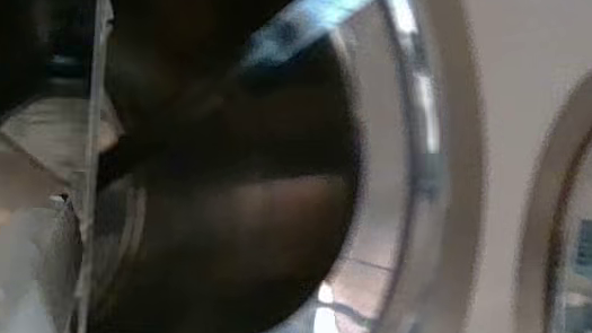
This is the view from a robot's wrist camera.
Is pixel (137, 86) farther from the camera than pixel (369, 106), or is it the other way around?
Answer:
Pixel (369, 106)
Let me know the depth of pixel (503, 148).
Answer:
36.5 centimetres
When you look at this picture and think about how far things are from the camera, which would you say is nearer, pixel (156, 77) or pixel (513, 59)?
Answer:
Pixel (156, 77)
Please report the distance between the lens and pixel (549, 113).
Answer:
39.8 centimetres
